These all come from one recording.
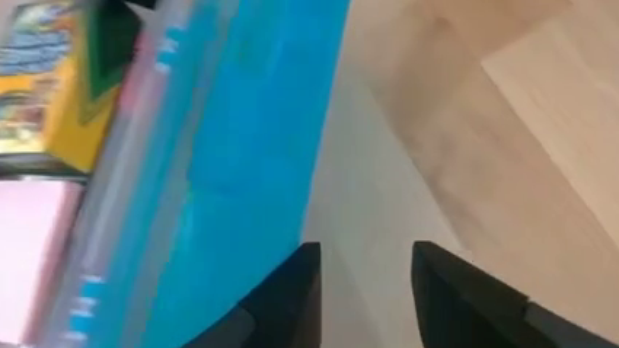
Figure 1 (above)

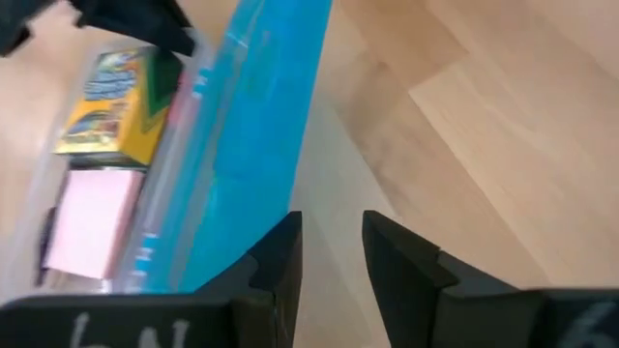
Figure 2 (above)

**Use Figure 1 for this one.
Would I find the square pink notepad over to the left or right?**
left

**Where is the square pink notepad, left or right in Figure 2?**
left

